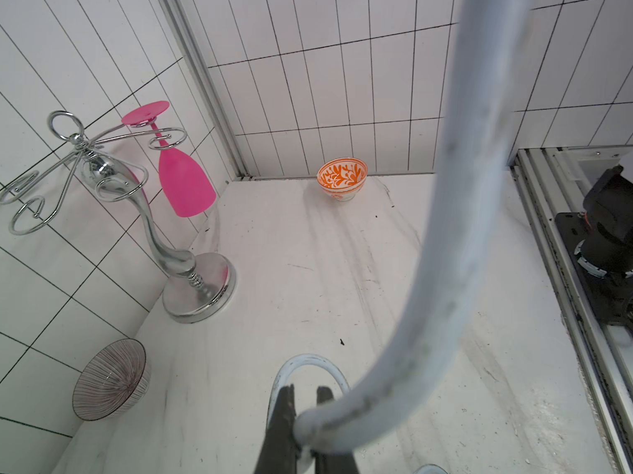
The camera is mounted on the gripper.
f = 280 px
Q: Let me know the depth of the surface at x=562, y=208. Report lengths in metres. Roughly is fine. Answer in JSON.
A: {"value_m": 0.52}
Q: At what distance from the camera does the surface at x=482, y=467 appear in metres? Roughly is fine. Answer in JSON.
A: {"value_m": 0.32}
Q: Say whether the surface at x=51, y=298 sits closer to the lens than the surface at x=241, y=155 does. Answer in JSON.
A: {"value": true}
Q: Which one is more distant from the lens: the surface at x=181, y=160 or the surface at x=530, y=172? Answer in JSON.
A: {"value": "surface at x=530, y=172"}
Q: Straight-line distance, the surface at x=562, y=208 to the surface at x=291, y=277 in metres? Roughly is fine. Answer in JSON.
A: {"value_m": 0.49}
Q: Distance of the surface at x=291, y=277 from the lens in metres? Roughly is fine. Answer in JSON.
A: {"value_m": 0.53}
